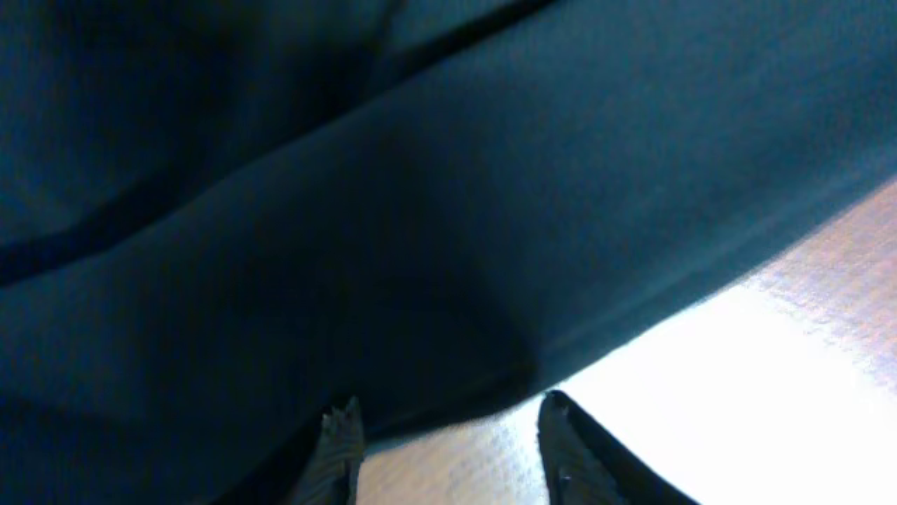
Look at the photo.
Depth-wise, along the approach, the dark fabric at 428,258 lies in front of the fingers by four centimetres.
